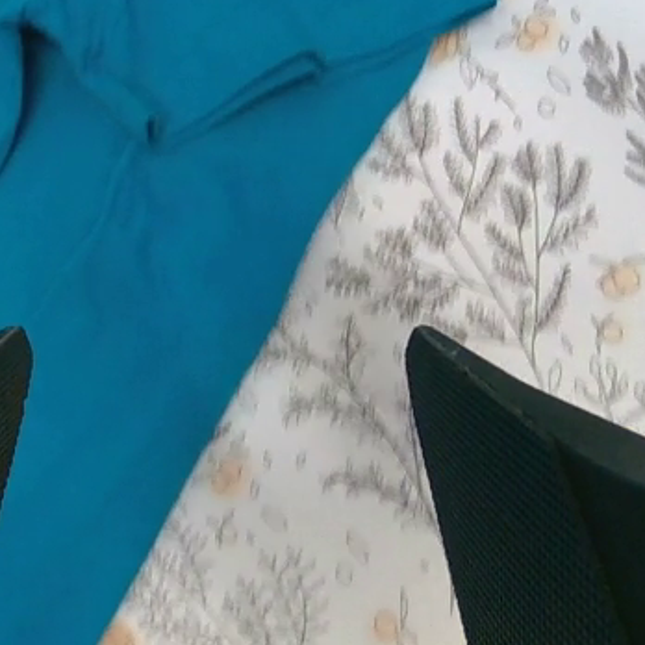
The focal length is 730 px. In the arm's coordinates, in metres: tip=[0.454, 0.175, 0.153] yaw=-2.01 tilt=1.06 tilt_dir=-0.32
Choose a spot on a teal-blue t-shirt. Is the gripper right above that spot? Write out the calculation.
Teal-blue t-shirt: pixel (97, 121)
Spot straight below the gripper: (294, 359)
Error right in the picture ≈ -0.081 m
Error up in the picture ≈ 0.100 m
Picture right, in the arm's axes = (cos(yaw), sin(yaw)) = (cos(-2.01), sin(-2.01)) = (-0.425, -0.905)
Picture up, in the arm's axes = (-sin(yaw), cos(yaw)) = (0.905, -0.425)
Move = error right * picture right + error up * picture up = -0.081 * (-0.425, -0.905) + 0.100 * (0.905, -0.425) = (0.125, 0.031) m
Goal = tip + move = (0.454, 0.175) + (0.125, 0.031) = (0.579, 0.206) m
Distance to move = sqrt(0.125^2 + 0.031^2) = 0.129 m
Lined up (within 0.02 m)? 0.129 >= 0.02, so no
